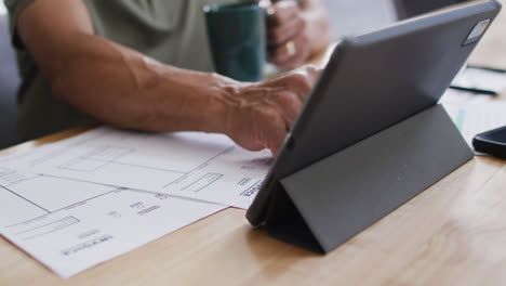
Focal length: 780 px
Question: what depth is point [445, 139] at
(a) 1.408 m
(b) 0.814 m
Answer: (b)

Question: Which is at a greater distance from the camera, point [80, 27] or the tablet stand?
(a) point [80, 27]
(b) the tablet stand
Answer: (a)

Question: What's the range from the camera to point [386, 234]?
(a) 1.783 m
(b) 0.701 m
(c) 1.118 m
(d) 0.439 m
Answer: (b)

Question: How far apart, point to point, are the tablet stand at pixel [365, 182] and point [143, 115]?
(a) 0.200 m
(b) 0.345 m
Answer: (b)

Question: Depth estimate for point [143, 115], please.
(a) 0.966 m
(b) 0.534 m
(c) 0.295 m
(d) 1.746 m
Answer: (a)

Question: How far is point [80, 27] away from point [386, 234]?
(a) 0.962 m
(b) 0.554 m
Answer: (b)

